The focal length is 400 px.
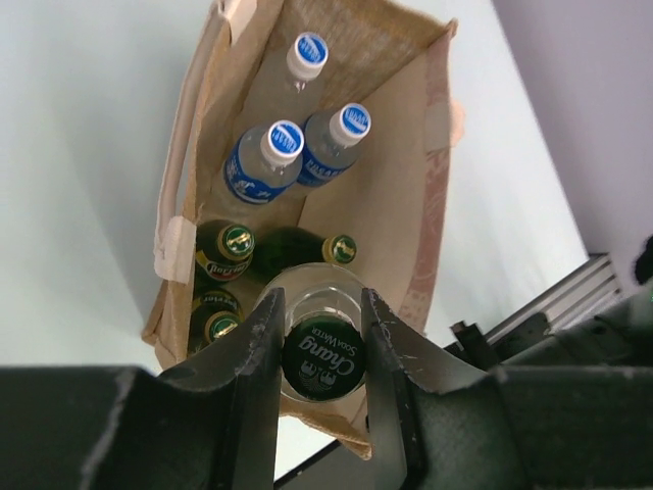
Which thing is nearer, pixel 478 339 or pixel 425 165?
pixel 478 339

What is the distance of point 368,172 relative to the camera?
1.396ft

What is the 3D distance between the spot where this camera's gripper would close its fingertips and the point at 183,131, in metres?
0.163

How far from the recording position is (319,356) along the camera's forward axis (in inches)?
4.60

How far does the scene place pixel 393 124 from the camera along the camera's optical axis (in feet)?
1.292

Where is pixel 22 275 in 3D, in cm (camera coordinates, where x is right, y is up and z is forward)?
(-31.6, -2.8, 40.6)

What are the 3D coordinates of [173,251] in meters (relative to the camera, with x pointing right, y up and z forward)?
(-0.090, -0.002, 0.230)

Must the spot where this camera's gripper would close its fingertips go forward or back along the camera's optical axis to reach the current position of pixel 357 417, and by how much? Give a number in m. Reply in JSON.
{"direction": "forward", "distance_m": 0.121}

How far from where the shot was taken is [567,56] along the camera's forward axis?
0.685 m

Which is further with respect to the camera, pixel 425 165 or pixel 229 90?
pixel 425 165

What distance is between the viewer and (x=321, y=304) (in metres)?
0.143

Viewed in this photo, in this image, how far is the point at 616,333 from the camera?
200mm

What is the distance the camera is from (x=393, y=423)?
0.201 ft

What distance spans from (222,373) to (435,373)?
39 mm

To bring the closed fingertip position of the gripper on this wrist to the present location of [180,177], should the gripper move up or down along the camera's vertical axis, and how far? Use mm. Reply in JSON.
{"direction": "up", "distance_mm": 61}

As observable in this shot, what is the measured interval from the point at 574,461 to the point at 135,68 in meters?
0.549

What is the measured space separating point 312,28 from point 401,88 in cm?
10.0

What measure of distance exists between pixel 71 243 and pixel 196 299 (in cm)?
17.3

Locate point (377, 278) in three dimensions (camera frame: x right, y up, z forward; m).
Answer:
(0.041, -0.026, 0.344)

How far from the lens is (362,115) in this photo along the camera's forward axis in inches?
13.26

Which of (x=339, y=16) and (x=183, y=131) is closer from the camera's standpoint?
(x=183, y=131)

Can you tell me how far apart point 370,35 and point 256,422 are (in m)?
0.338

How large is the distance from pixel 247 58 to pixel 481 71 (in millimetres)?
520

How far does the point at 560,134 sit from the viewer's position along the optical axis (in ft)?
2.462

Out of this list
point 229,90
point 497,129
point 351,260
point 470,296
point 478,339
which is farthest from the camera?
point 497,129

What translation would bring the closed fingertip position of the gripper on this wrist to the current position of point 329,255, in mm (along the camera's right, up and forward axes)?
(1, 11, 191)

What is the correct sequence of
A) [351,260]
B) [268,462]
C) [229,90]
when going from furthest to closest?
[351,260]
[229,90]
[268,462]
